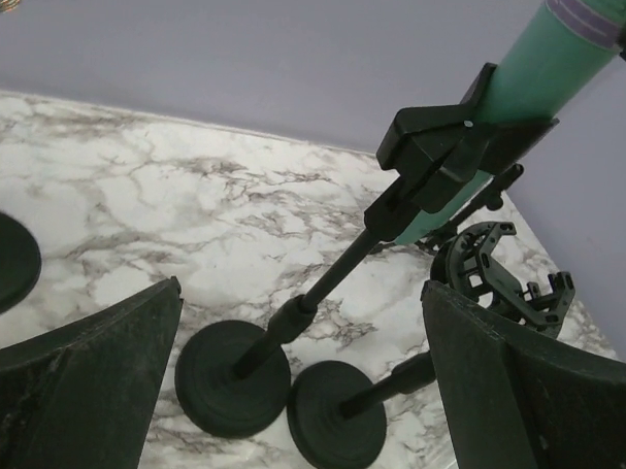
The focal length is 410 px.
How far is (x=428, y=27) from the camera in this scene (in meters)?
0.579

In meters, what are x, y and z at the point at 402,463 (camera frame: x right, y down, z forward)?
(0.093, 0.237, 0.410)

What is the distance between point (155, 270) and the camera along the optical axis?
0.409 metres

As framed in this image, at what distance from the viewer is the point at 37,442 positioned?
0.075 m

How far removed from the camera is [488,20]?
23.69 inches

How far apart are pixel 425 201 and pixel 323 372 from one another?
0.295 meters

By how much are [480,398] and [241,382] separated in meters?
0.303

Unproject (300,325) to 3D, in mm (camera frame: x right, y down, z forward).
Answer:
(-9, 64, 284)

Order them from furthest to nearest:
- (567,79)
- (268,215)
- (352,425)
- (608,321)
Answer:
(608,321)
(268,215)
(352,425)
(567,79)

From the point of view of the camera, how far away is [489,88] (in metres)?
0.179

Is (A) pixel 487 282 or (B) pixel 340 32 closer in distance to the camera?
(A) pixel 487 282

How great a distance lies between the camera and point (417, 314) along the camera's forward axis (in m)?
0.554

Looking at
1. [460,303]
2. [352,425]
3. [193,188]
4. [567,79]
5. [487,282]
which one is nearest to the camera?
[460,303]

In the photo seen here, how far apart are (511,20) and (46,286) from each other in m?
0.704

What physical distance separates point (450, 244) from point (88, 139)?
1.362ft

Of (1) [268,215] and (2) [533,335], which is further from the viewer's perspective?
(1) [268,215]

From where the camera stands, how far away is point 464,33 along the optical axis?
608 millimetres

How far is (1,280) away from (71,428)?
0.313 metres

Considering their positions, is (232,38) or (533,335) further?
(232,38)

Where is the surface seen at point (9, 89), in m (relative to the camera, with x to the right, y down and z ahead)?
(-0.345, -0.165, 0.461)

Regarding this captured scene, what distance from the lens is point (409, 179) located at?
16.8 cm

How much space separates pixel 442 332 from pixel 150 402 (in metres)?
0.094

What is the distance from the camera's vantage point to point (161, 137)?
1.722 ft
